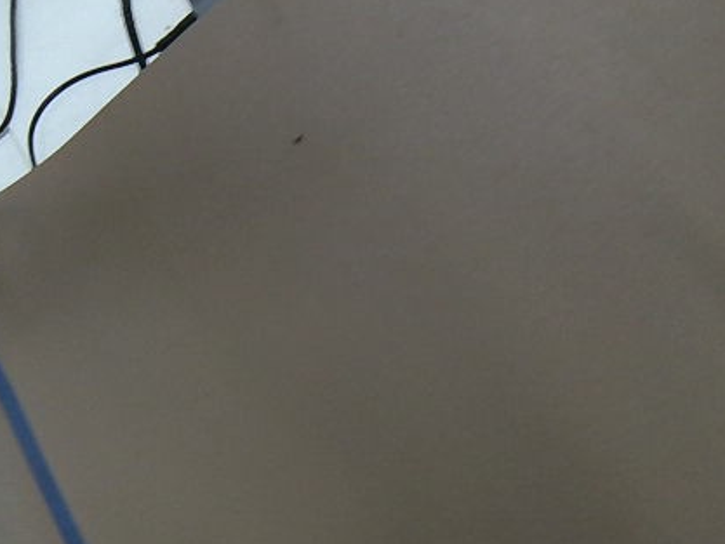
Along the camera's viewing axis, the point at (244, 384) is 34 cm out.
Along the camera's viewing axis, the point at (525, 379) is 30 cm out.
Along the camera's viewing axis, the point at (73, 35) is 52 cm out.
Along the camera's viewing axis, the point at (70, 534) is 35 cm out.
